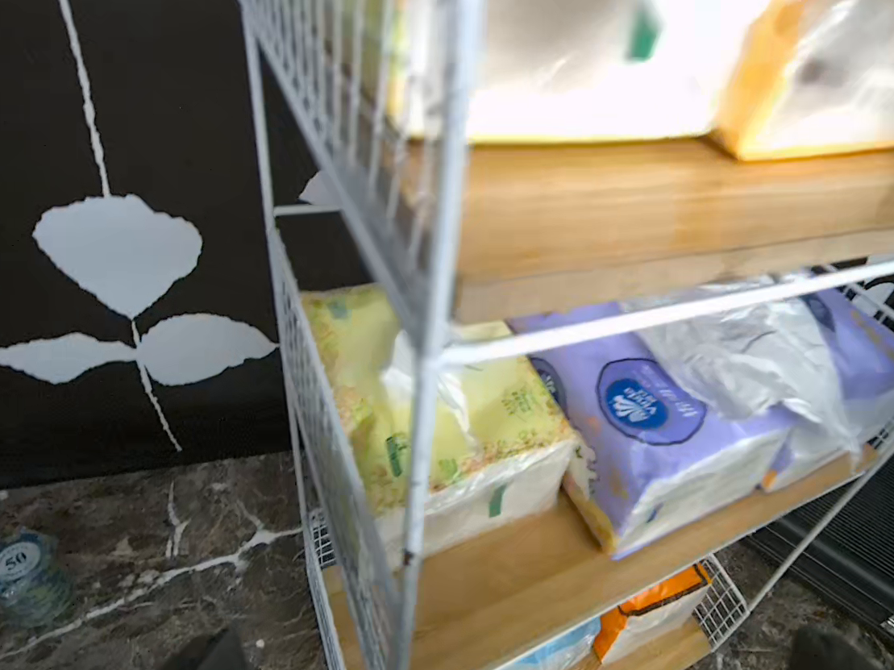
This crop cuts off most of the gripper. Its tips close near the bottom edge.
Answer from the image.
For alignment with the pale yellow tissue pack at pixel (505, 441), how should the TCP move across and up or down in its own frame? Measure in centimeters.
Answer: 0.9 cm to the left, 4.1 cm down.
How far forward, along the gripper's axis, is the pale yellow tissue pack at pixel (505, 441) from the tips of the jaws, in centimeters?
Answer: 11.9 cm.
